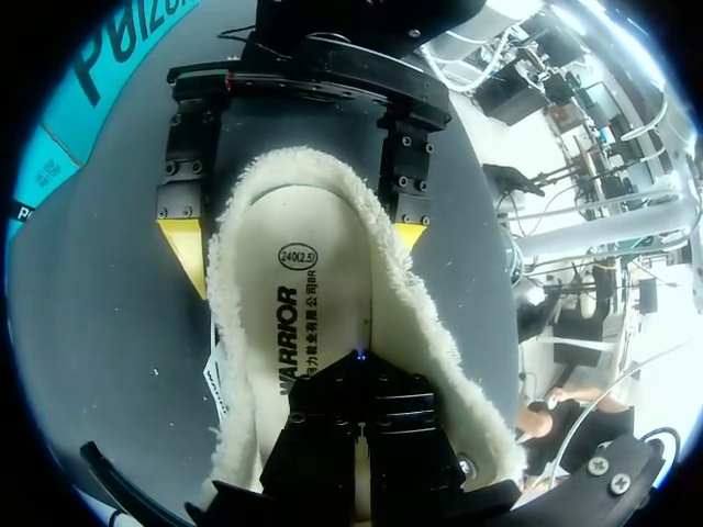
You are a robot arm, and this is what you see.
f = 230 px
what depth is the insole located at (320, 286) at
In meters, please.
0.099

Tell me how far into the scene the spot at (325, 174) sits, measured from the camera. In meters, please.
0.089

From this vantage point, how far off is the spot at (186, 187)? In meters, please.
0.062

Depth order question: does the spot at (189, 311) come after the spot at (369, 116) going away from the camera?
No

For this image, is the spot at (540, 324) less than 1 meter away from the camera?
Yes

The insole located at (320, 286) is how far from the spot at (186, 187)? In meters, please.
0.070

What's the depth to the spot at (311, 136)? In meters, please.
0.129

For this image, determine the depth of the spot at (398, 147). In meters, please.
0.094

